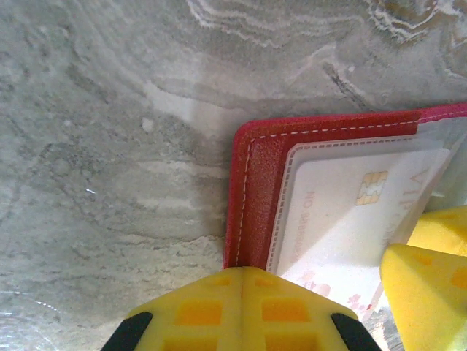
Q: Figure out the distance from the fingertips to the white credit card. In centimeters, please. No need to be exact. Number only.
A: 4
